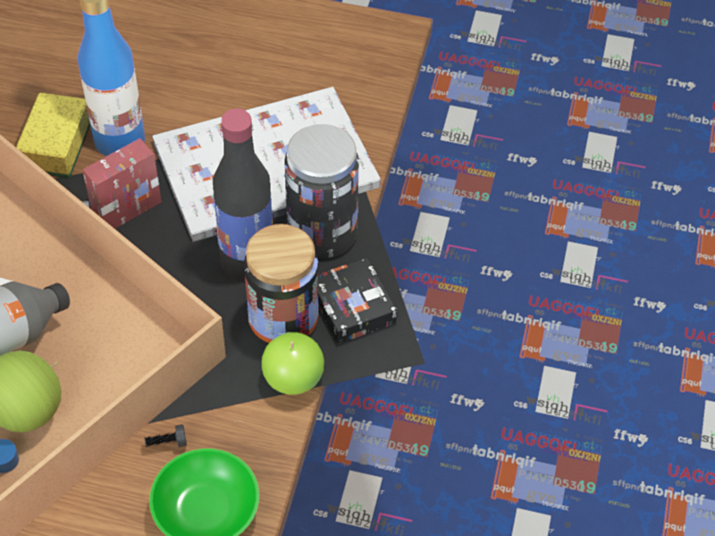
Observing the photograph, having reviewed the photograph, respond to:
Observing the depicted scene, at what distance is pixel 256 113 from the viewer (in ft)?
5.402

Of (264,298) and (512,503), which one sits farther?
(512,503)

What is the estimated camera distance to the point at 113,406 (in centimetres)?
133.7

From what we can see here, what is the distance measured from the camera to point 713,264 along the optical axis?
92.50 inches

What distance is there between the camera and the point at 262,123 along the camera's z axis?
1637 mm

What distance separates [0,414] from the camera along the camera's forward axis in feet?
4.424

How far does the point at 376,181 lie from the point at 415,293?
73.1 cm

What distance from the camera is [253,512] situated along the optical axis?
1328 millimetres

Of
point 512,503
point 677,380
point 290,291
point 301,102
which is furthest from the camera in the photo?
point 677,380

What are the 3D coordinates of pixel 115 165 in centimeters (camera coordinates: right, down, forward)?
(-26.3, -11.1, 149.9)

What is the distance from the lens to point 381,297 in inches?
58.20

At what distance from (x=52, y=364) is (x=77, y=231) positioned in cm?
16.8

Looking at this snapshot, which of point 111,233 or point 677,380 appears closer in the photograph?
point 111,233

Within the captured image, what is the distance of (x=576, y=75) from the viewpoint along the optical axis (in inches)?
102.57

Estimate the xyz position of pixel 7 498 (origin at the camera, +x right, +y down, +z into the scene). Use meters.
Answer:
(-0.325, 0.215, 1.284)

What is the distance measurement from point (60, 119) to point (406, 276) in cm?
85.9

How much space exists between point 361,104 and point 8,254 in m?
0.456
